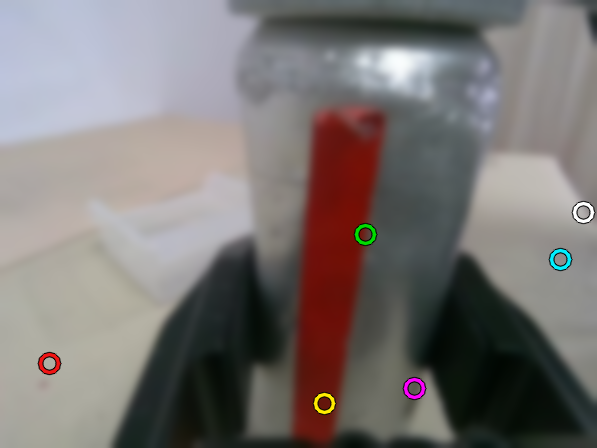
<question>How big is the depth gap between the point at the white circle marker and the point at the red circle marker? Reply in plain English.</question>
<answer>The point at the white circle marker sits 20.3 centimetres further back.</answer>
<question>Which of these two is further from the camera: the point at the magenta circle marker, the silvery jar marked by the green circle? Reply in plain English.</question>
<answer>My answer is the point at the magenta circle marker.</answer>
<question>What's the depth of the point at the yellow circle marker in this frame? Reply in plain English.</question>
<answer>That's 7.6 centimetres.</answer>
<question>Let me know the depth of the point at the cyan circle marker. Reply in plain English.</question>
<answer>About 28.6 centimetres from the camera.</answer>
